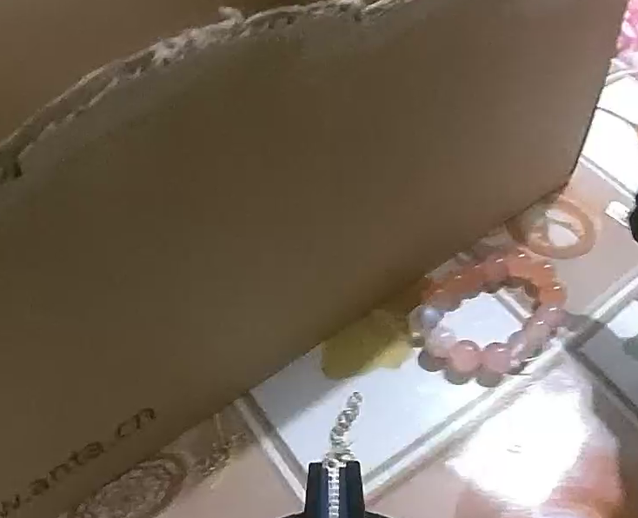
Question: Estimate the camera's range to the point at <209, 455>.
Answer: 14.3 cm

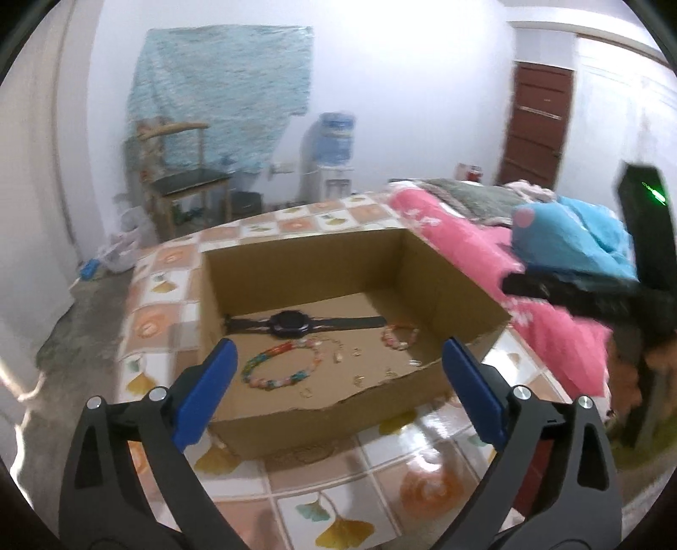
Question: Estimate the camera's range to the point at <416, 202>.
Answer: 71.2 cm

